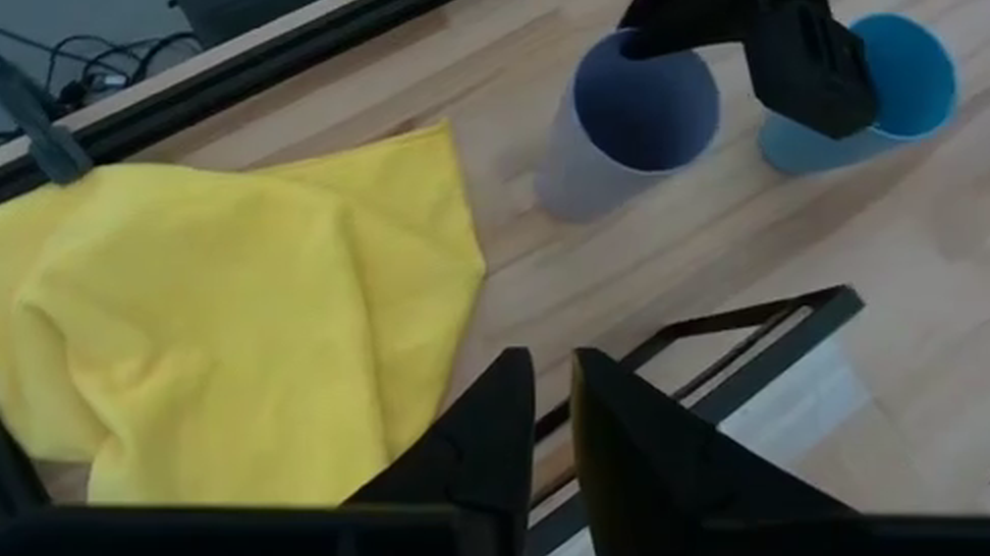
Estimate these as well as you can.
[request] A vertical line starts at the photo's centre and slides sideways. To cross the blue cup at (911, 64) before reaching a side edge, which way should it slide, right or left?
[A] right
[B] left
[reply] [A] right
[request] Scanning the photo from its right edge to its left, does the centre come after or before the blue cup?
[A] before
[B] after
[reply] [B] after
